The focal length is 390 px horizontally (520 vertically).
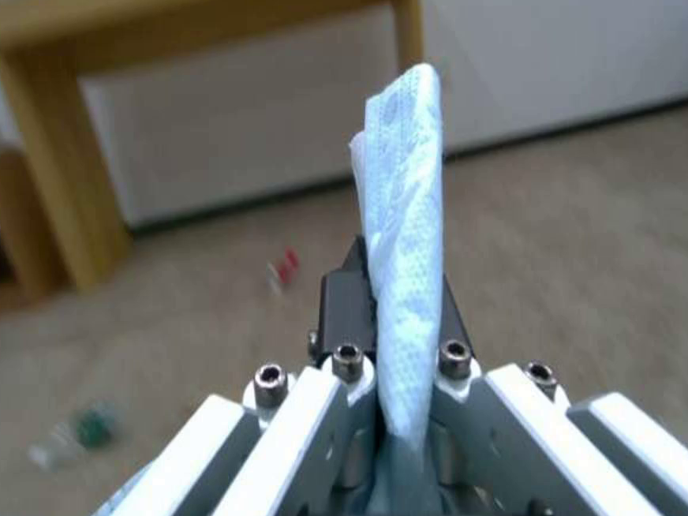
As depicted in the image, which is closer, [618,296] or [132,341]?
[618,296]

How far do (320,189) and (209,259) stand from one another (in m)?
0.57

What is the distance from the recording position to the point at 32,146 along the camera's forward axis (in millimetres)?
1336

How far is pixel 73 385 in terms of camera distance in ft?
3.10

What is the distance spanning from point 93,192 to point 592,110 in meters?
2.26

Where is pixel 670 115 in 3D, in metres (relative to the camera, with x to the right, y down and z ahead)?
(1.449, -0.475, 1.715)

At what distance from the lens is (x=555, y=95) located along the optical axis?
1.79 metres

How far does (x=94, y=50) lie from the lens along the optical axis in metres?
1.56

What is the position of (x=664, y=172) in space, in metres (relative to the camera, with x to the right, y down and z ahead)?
(1.079, -0.216, 1.296)

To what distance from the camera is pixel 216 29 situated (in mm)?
1576

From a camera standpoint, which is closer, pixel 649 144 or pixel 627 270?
pixel 627 270

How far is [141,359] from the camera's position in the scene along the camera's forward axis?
0.98 m

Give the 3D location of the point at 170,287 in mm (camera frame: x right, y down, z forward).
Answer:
(-571, 73, 1259)

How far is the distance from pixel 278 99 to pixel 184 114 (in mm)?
430

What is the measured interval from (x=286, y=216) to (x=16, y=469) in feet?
3.34

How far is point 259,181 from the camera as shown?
1.85 meters

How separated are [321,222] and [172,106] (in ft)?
2.79

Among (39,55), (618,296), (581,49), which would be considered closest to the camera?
(618,296)

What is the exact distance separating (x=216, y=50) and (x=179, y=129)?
0.32m

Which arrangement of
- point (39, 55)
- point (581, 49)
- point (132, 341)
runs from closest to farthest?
point (132, 341), point (39, 55), point (581, 49)

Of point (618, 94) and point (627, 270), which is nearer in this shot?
point (627, 270)

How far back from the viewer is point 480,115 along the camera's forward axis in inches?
70.88

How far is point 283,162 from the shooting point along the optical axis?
183.1 centimetres
